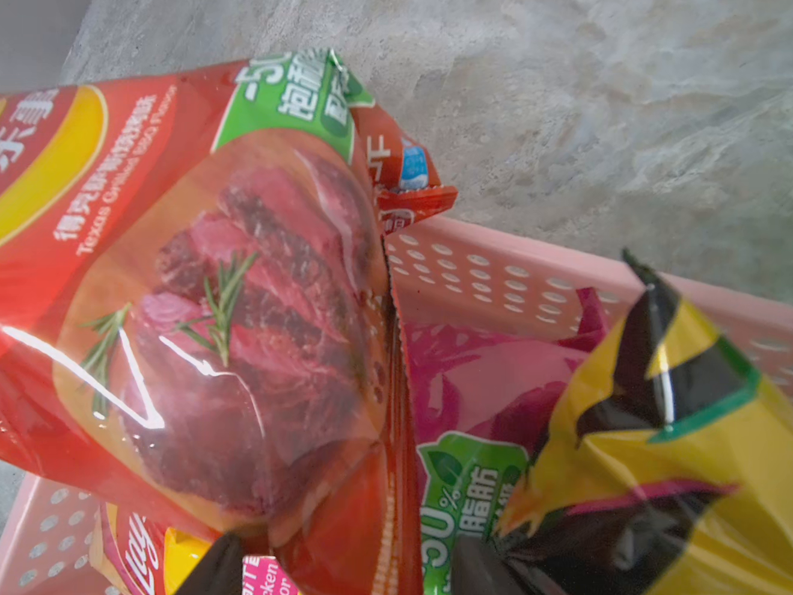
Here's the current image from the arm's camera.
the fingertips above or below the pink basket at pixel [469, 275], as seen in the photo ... below
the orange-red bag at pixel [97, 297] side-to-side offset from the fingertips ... 5 cm left
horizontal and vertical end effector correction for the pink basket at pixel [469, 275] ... 5 cm right; 3 cm up
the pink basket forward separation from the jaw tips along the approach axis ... 9 cm
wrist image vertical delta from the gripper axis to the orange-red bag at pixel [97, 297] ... 6 cm up
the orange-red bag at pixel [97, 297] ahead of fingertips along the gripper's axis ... 1 cm
